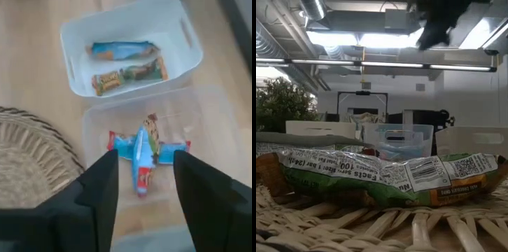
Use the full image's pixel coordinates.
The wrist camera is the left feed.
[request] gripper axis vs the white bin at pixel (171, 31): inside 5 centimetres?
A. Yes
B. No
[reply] B
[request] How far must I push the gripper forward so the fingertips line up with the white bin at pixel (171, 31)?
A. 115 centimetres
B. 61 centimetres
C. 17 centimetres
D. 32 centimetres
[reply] D
